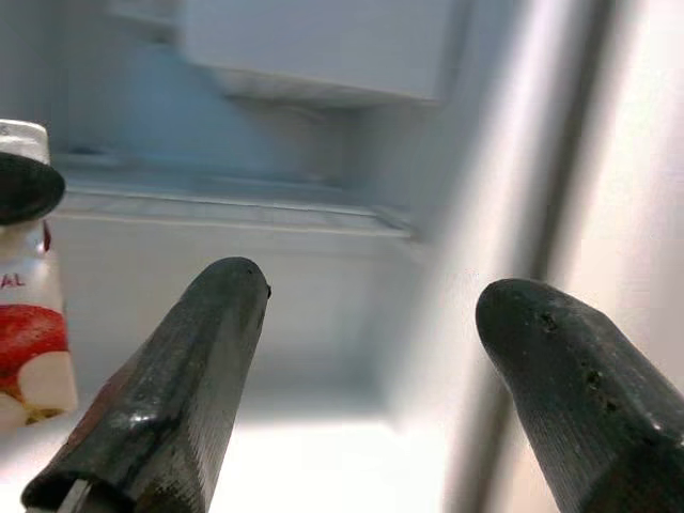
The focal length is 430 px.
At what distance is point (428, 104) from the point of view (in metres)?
0.333

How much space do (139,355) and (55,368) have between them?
183mm

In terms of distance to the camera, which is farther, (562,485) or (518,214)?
(518,214)

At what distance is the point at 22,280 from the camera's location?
18.8cm

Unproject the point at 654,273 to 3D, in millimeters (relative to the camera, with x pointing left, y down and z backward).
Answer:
(-128, 9, -176)

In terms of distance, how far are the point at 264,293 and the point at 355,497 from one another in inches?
11.00

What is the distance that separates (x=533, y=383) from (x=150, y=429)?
2.53 inches

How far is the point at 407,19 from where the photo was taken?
306mm

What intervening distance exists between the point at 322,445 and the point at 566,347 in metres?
0.336

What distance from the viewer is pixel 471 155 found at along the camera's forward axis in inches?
11.63

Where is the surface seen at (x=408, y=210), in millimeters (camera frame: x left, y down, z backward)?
(-58, -36, -382)

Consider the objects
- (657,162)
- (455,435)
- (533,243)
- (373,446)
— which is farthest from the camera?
(373,446)

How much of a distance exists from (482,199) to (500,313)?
8.08 inches

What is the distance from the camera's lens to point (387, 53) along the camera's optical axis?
1.018 feet

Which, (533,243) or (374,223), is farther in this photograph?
(374,223)

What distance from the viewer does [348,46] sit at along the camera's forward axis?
30.4 cm

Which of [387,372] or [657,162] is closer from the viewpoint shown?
[657,162]

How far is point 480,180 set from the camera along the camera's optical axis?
0.286m

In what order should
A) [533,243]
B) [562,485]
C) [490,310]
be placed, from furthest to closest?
[533,243] > [490,310] > [562,485]

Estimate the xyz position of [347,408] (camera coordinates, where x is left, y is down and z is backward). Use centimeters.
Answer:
(-0.5, 15.1, -41.3)

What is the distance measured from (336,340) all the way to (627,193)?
1.085 feet

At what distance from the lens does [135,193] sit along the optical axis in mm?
384

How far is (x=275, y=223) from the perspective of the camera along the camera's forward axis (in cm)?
35.4
